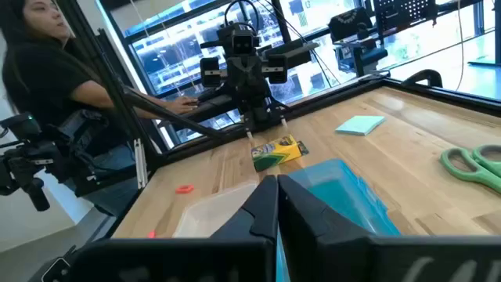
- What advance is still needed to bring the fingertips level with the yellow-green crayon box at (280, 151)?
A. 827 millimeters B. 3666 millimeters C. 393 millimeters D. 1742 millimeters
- C
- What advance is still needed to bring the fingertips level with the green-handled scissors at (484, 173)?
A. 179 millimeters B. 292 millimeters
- A
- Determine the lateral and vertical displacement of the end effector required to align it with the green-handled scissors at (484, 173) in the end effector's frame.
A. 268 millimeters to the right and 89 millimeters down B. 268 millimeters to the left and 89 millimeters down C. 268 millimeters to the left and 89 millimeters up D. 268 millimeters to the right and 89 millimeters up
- A
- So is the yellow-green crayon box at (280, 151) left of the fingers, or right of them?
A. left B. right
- B
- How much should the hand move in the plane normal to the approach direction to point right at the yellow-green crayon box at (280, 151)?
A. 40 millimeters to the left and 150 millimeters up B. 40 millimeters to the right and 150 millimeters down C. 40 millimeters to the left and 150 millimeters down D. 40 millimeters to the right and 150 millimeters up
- B
